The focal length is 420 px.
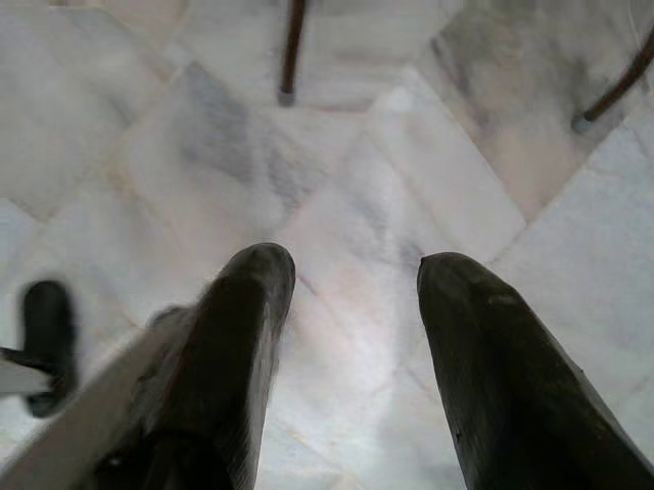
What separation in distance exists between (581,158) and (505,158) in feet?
0.414

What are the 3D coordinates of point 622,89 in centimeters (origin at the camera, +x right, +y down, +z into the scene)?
(41.5, -20.6, 56.7)

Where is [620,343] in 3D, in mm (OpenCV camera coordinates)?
(488, 173, 668)

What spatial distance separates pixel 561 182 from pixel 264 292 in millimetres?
709

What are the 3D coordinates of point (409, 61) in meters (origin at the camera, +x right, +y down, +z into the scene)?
(0.134, -0.274, 0.638)

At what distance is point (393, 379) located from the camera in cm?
64.9

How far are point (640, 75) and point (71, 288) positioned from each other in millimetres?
857

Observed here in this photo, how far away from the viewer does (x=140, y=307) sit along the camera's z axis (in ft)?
2.066

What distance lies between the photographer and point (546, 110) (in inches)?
25.39

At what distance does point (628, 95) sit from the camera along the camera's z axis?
650 mm

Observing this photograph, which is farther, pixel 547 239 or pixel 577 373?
pixel 547 239

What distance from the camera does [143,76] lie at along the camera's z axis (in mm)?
622

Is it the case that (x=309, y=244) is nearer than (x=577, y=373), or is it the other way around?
(x=577, y=373)

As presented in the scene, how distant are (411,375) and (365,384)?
74 millimetres

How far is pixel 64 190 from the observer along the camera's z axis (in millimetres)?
620

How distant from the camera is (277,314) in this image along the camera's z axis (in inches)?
3.00

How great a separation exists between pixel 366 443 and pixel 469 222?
388 millimetres

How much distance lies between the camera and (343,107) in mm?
635

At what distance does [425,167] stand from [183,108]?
1.253 feet

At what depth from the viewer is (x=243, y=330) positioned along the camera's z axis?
6.1cm
